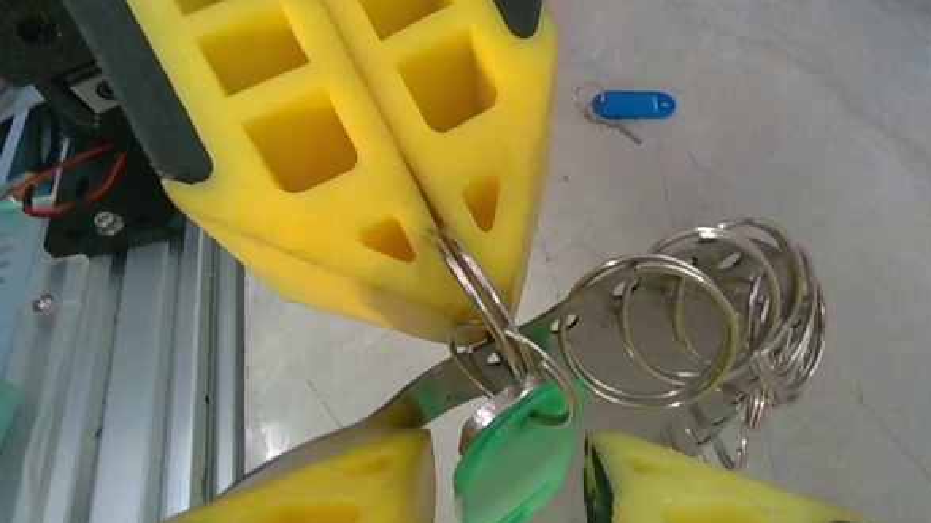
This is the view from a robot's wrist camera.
How much do the fingers need to go left or right to get in line with the blue key?
=> right by 0.075 m
